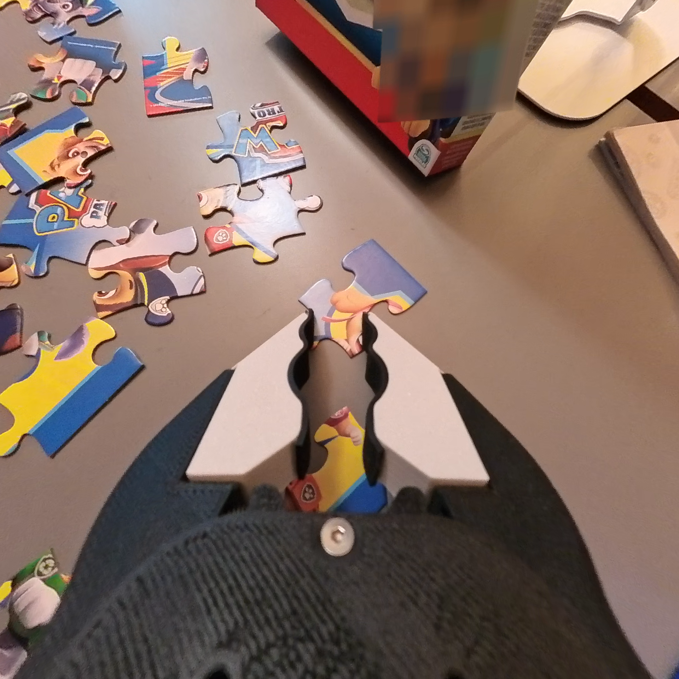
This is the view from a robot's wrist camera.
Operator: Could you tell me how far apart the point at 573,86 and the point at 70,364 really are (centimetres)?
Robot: 35.7 cm
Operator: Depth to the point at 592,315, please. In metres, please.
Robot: 0.158 m
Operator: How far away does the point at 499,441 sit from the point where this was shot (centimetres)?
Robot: 7.1 cm
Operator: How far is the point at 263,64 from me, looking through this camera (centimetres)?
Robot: 20.5 cm
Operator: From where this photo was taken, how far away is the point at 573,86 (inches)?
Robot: 7.7 in
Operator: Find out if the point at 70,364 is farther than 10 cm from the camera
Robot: yes
